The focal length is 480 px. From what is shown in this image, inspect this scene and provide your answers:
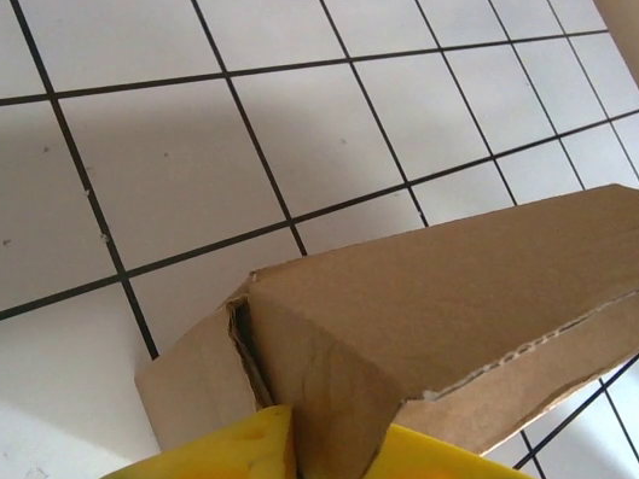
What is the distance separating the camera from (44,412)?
19.7 cm

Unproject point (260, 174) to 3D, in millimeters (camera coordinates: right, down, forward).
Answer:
(-35, -38, 285)

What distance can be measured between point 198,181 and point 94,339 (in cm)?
10.0

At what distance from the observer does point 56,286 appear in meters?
0.21

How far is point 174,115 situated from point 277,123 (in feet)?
0.21

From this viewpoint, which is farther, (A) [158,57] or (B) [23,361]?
(A) [158,57]

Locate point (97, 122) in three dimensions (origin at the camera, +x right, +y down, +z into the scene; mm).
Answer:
(-116, -61, 248)

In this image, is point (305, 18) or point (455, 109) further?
point (455, 109)

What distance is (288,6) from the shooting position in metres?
0.34

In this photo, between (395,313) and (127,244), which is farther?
(127,244)

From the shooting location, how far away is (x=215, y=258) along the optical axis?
255mm

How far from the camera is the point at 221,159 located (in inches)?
10.87

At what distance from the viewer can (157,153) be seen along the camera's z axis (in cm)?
25.9

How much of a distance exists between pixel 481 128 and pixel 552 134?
0.09 m

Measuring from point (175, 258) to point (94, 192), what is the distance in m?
0.05

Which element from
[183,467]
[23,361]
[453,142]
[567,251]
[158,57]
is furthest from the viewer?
[453,142]

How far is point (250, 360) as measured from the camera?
0.10 meters

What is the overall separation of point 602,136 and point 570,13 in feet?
0.50

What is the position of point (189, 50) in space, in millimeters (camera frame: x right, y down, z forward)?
(-78, -114, 289)

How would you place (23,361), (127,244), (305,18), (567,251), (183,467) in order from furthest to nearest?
(305,18)
(127,244)
(23,361)
(567,251)
(183,467)

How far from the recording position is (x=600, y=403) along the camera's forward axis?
0.36 m

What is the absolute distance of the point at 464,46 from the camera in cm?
42.3

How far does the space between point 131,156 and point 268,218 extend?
82 mm
